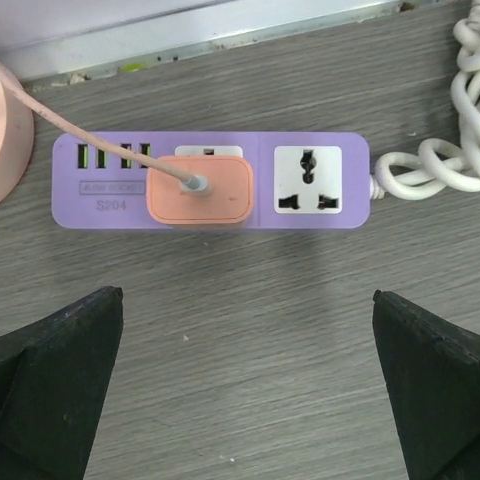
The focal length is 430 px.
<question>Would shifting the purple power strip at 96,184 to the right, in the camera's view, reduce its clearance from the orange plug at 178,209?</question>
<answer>yes</answer>
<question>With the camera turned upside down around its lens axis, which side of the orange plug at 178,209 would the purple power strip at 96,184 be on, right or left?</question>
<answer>right</answer>
